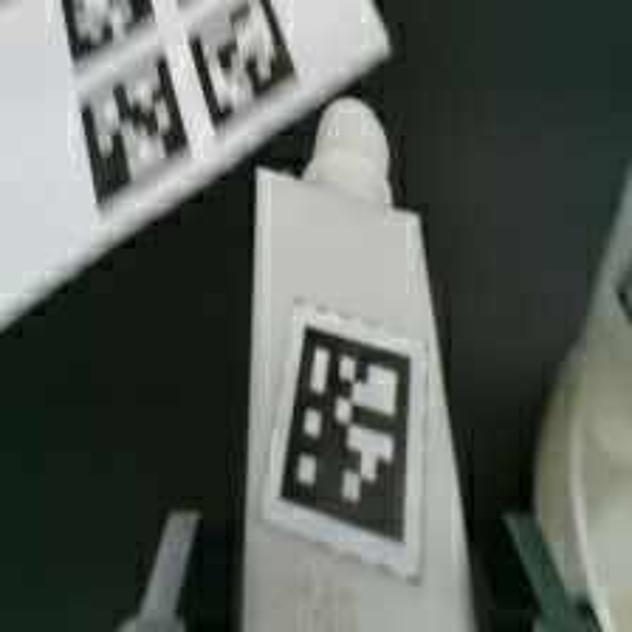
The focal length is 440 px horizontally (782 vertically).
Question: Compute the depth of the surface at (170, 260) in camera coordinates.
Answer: approx. 21.5 cm

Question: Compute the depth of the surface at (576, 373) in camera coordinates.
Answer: approx. 17.9 cm

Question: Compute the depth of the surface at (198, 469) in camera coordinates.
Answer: approx. 18.9 cm

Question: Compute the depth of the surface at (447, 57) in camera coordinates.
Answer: approx. 24.3 cm

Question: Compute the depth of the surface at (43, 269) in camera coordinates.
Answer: approx. 21.6 cm

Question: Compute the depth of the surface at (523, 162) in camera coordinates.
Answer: approx. 22.4 cm

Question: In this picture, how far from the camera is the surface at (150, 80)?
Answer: approx. 24.5 cm

